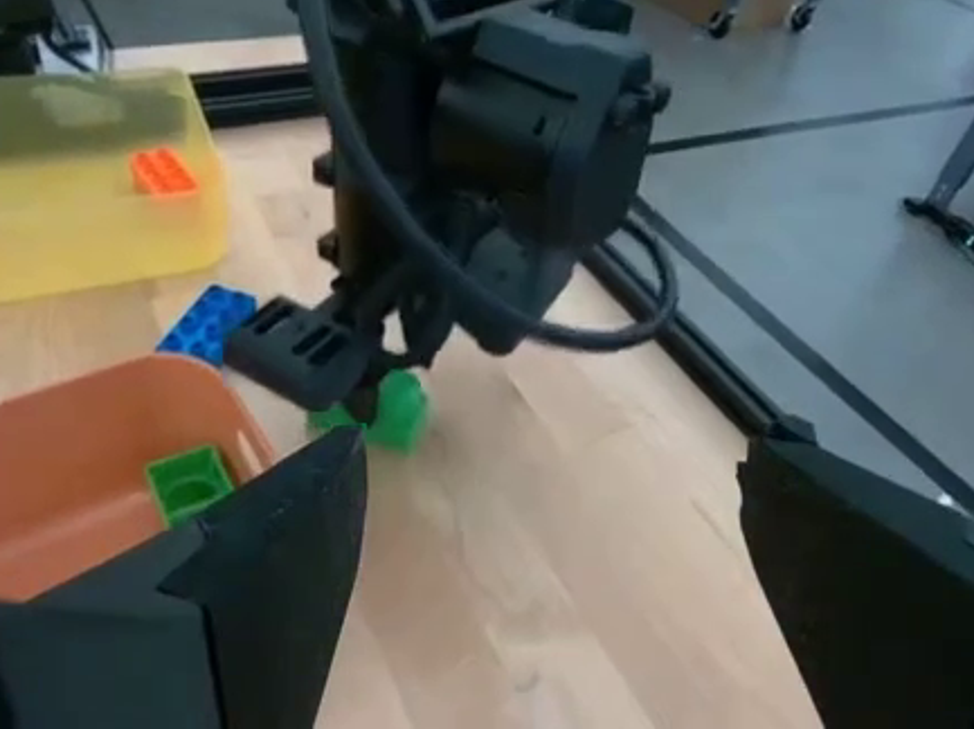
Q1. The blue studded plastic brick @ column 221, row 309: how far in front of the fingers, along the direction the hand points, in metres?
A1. 0.315 m

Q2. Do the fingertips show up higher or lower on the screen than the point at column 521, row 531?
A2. higher

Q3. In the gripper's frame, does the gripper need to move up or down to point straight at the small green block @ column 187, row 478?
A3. down

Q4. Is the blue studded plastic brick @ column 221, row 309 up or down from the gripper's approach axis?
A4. down

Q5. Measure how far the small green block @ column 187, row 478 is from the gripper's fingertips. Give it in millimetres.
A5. 265 mm

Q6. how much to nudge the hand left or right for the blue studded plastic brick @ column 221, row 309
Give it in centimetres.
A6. left 16.4 cm

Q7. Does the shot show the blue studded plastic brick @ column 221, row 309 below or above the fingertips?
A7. above

